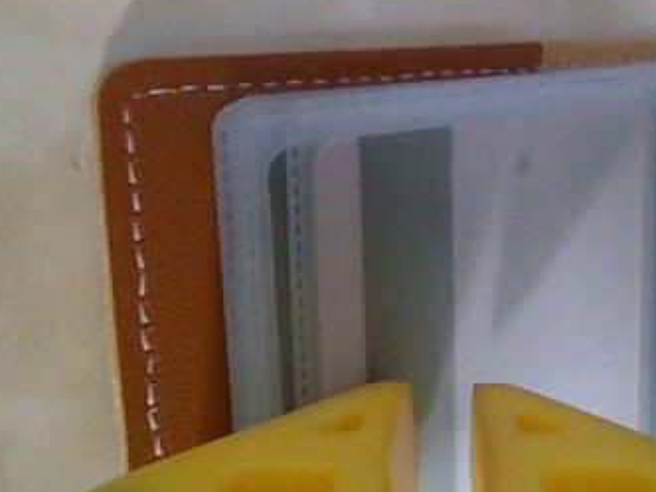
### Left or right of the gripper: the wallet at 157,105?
Left

